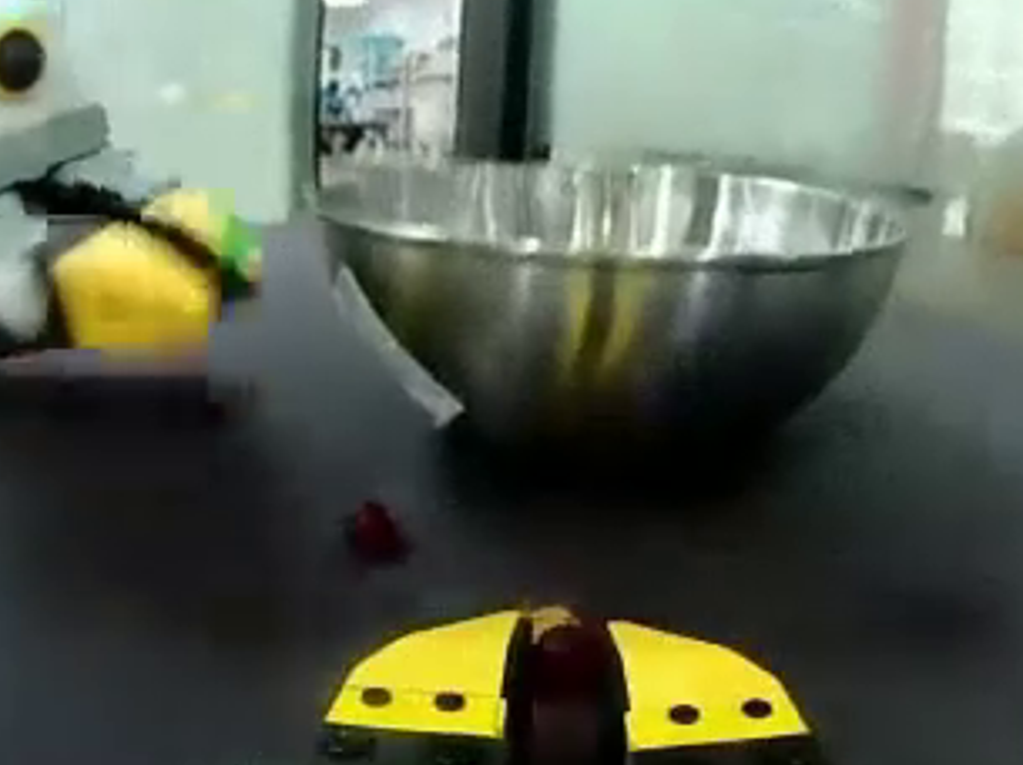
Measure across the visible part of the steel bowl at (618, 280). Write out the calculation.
Actual span: about 14.3 cm
Edge pixels: (363, 301), (865, 329)
Span in pixels = sqrt((865 - 363)^2 + (329 - 301)^2) = 503 px
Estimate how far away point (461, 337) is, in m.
0.18
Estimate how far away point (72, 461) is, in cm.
20.3
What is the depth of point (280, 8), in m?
1.59
